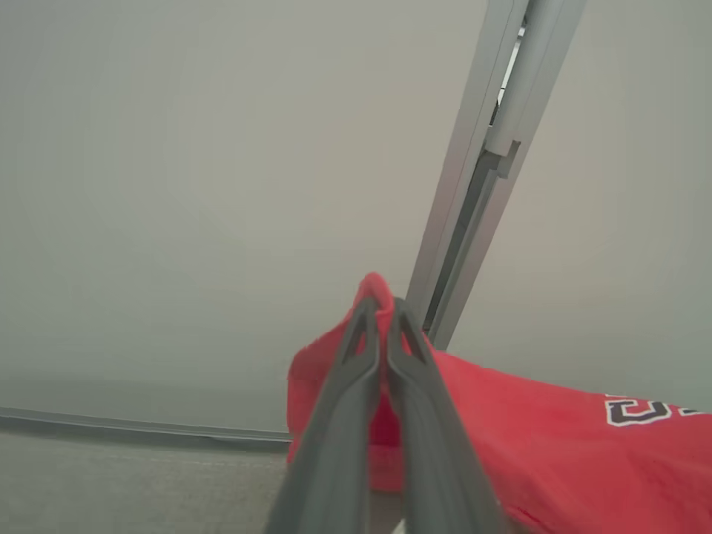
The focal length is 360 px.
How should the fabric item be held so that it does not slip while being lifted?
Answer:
It should be pinched firmly through a gathered fold of the material.
distance camera the spot at (x=205, y=244)
Measure in m.
Answer:
0.354 m
I'd like the distance from the camera to the grey post @ (x=495, y=219). Measure in m.
Answer:
0.363 m
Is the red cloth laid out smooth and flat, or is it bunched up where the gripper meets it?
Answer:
The red cloth is bunched up where the gripper meets it.
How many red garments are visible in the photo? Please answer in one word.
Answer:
One
What depth would a depth sensor at the camera report for the spot at (x=504, y=169), in m?
Answer:
0.342 m
